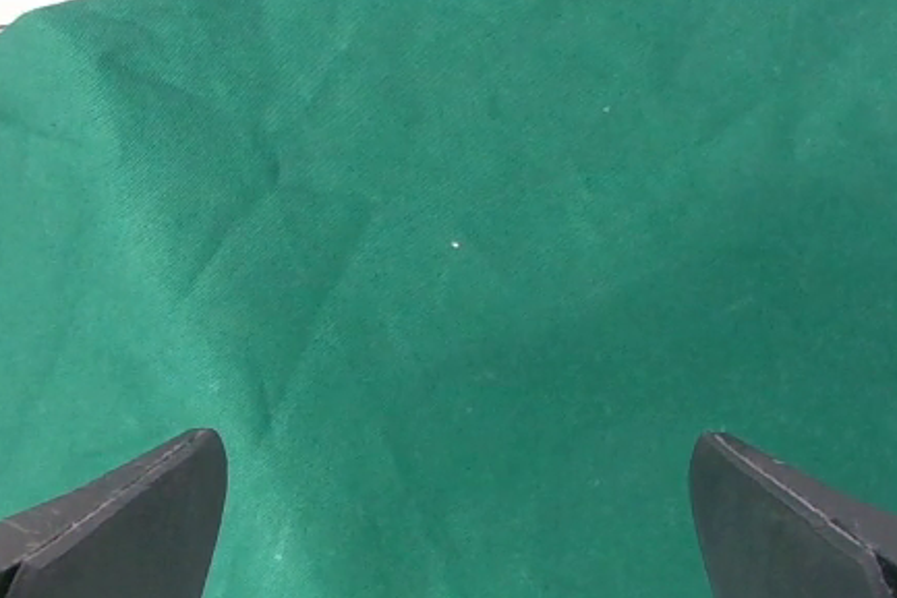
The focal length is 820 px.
Question: Is the robot's tool lined up with the cloth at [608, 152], allowing 2cm of error?
A: Yes
B: No
Answer: B: No

Question: Along the direction of approach, how far does the cloth lie ahead of the tips?
A: 3cm
B: 2cm
C: 13cm
D: 6cm
Answer: C: 13cm

